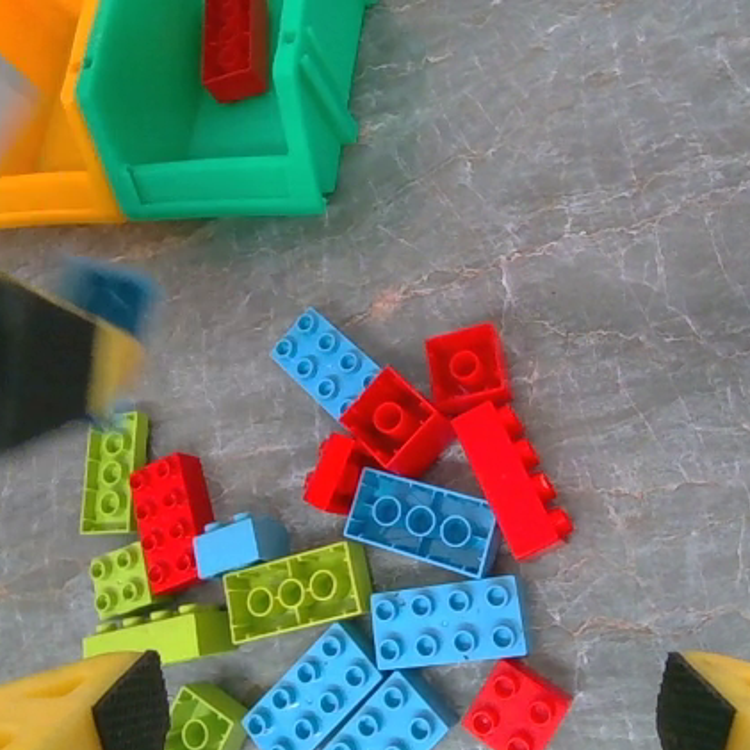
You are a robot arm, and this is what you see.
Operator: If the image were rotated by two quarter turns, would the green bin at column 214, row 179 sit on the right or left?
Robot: right
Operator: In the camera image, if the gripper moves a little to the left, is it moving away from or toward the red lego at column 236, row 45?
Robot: toward
